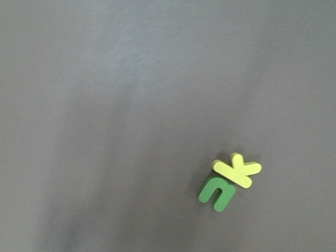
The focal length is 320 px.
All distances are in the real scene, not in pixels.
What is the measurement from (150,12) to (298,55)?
0.12m

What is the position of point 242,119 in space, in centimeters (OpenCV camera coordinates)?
(5.8, -0.5, 25.0)

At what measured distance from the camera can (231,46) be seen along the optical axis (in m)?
0.24

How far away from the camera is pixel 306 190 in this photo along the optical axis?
0.26m

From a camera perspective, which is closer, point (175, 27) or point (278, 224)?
point (175, 27)

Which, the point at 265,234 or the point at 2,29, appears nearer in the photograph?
the point at 2,29

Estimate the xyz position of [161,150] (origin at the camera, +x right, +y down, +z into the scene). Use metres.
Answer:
(-0.005, 0.019, 0.246)

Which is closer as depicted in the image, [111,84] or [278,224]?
[111,84]

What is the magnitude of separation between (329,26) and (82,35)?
0.19 metres

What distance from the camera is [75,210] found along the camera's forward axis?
24.3cm

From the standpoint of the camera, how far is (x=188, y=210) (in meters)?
0.25

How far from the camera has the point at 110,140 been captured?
241 mm

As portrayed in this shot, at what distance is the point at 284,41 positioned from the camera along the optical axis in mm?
248

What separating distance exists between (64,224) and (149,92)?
125 mm

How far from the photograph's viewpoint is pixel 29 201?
0.24m

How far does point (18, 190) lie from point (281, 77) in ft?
0.73

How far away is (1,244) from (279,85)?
25.4 centimetres

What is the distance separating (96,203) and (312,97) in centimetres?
18.9

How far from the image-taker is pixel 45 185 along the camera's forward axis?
9.41 inches

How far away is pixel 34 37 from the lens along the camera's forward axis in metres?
0.23

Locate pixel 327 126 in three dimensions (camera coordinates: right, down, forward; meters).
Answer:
(0.126, 0.001, 0.257)
